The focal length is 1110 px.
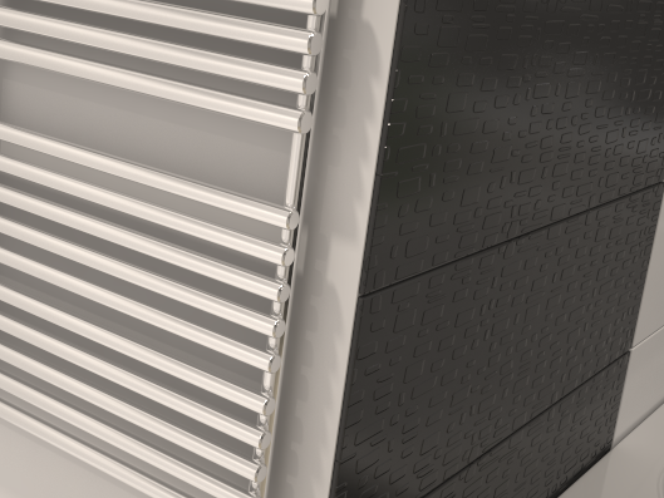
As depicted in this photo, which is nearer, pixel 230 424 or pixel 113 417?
pixel 230 424

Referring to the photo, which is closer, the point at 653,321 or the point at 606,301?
the point at 606,301

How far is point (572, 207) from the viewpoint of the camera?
4.69 ft

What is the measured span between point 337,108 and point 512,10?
0.81ft

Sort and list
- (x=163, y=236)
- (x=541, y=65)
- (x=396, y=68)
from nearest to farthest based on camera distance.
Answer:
(x=396, y=68) → (x=163, y=236) → (x=541, y=65)

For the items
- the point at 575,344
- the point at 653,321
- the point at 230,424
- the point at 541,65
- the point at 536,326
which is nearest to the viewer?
the point at 230,424

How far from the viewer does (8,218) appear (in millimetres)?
1207

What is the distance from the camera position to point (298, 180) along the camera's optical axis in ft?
3.28

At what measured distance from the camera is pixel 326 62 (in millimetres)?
997

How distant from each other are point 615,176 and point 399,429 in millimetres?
568

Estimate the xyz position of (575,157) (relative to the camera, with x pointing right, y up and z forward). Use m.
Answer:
(0.30, 0.11, 1.39)

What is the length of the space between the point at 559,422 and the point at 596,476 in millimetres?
205

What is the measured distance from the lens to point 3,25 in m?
1.15

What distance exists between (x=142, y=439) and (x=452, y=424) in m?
0.35

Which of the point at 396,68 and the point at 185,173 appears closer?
the point at 396,68

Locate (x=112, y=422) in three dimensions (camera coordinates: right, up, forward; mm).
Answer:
(-243, -191, 1230)

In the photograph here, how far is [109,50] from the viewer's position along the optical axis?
1.08 m

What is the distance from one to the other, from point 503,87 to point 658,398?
1.08m

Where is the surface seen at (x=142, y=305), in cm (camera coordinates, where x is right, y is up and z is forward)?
(-19, -6, 111)

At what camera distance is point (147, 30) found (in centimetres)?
111

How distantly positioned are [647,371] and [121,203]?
3.80 ft

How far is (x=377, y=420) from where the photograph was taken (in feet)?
3.65

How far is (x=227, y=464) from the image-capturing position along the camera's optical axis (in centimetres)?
108
